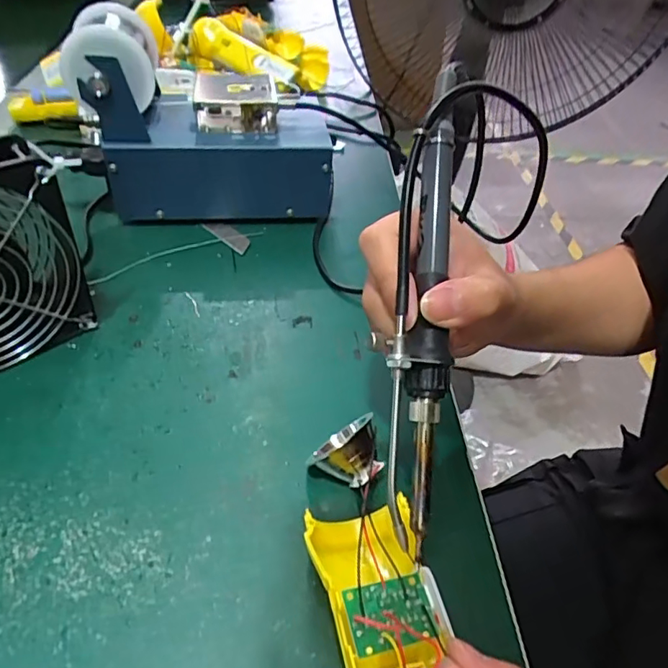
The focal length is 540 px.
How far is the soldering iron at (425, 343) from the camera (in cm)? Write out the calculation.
Edges: (451, 63), (406, 553)
Real span across the line of sight ≈ 20.8 cm
Apparent span = √((451 - 406)² + (553 - 63)²) = 492 px
Distance from the camera = focal length · real span / apparent span = 540 · 20.8 / 492 = 22.8 cm
